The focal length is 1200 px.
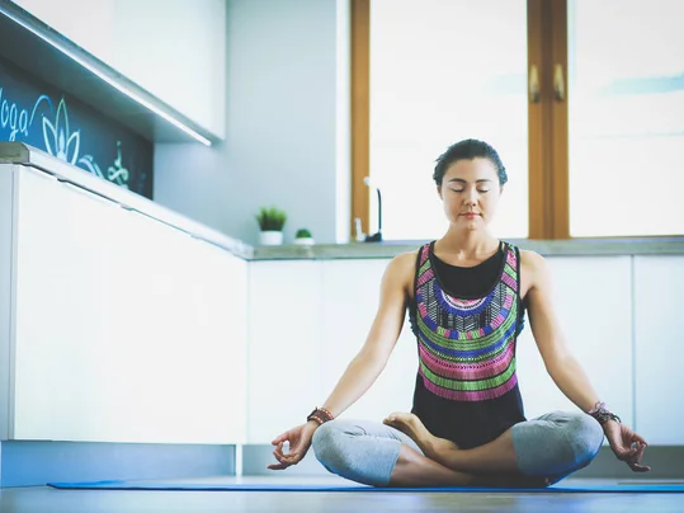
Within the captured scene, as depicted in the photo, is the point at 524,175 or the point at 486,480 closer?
the point at 486,480

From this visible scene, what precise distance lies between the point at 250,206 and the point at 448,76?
103 cm

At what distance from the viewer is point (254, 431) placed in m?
4.65

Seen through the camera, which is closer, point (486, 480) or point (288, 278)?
point (486, 480)

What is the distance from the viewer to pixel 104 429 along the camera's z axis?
3335 millimetres

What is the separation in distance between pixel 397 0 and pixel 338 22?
33cm

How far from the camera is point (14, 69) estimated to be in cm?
382

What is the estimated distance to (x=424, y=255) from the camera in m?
3.04

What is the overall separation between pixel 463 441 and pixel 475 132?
2557 millimetres

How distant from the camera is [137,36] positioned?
4071 millimetres

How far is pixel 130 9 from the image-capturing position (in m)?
4.02

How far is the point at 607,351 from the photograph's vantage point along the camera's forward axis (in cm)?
444

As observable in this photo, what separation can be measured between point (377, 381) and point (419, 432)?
176 centimetres

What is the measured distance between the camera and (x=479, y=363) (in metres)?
2.90

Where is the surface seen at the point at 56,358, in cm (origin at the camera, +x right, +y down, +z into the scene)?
(-70, 25, 296)

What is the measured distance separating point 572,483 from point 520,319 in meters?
0.88

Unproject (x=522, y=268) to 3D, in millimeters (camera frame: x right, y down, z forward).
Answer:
(446, 30, 2981)

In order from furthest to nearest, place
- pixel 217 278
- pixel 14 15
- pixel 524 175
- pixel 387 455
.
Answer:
pixel 524 175 → pixel 217 278 → pixel 14 15 → pixel 387 455

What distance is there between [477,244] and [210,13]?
2367 mm

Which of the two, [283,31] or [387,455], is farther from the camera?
[283,31]

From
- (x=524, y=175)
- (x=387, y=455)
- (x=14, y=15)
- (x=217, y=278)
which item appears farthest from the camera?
(x=524, y=175)

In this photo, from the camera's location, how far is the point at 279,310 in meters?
4.67

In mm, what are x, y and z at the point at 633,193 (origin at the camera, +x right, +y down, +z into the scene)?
(1213, -261, 5012)
